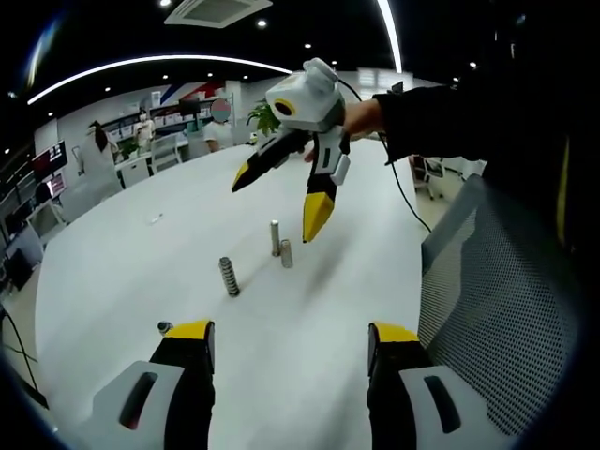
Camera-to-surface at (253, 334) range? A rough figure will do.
19 centimeters.
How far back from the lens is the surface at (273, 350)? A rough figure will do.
18 centimeters.
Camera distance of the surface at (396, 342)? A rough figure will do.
8 centimeters.
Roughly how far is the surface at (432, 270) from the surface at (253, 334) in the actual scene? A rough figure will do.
29 centimeters.
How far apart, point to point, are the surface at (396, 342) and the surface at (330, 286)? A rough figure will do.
17 centimeters.
